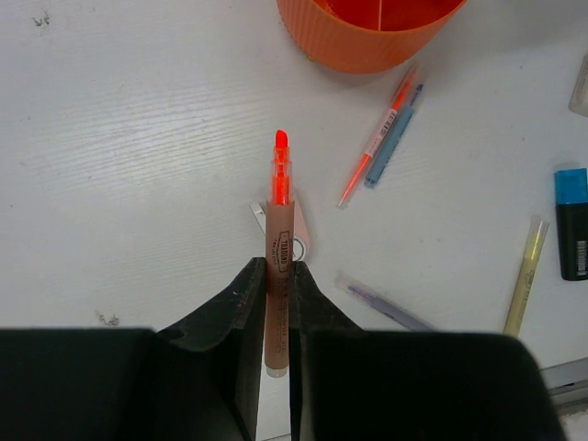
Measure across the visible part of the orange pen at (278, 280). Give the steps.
True size ≈ 10.7 cm
Edge pixels: (277, 377), (281, 131)
Size in the image = √((281 − 277)² + (377 − 131)²) = 246 px
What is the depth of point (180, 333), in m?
0.074
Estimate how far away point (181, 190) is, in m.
0.321
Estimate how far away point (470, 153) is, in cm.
33.6
